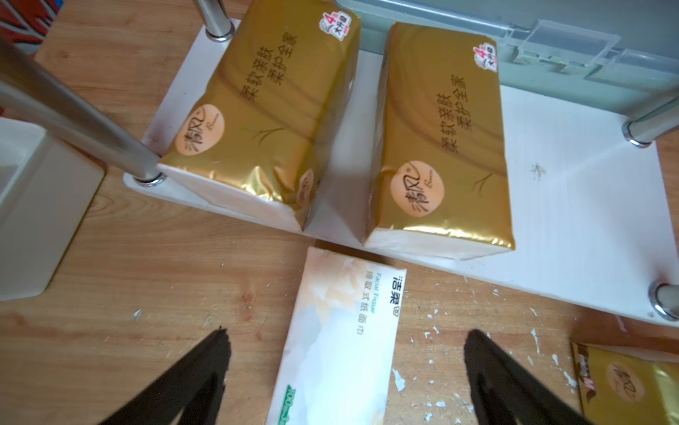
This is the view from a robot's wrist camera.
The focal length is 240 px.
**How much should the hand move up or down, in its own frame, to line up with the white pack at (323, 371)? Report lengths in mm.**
down: 99 millimeters

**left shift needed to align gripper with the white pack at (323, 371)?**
yes

